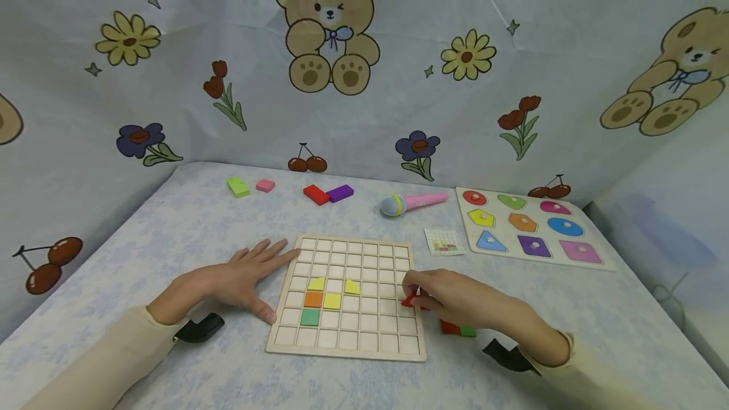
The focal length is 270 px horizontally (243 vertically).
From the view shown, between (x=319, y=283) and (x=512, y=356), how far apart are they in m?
0.29

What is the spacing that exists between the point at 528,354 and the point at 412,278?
0.16 meters

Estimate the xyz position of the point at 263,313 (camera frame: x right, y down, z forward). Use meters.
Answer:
(-0.144, 0.176, 0.393)

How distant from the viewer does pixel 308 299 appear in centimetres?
42.3

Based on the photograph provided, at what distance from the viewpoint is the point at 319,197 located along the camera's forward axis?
0.60 metres

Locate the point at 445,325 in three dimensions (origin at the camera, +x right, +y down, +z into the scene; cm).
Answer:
(12.9, 20.6, 41.0)

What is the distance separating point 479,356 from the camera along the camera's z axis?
386 millimetres

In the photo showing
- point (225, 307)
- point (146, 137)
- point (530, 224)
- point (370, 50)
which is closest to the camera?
point (225, 307)

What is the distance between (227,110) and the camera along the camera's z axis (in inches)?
22.03

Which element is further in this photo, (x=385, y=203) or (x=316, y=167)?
(x=316, y=167)

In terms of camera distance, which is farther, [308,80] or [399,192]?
[399,192]

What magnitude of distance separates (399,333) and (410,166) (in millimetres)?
411

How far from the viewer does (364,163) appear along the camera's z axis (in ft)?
2.16

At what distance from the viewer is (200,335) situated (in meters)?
0.34

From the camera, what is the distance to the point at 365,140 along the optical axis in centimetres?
61.5

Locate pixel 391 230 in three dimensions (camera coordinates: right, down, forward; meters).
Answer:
(0.063, 0.060, 0.557)

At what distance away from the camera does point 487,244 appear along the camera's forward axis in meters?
0.55

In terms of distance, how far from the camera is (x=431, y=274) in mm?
366

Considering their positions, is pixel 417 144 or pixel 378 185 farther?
pixel 378 185

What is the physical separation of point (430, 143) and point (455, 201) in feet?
0.55

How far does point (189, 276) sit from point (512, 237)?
584mm

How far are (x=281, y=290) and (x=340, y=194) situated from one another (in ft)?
0.88

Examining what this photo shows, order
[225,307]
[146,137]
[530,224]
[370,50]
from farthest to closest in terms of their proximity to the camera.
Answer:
[530,224] → [146,137] → [370,50] → [225,307]
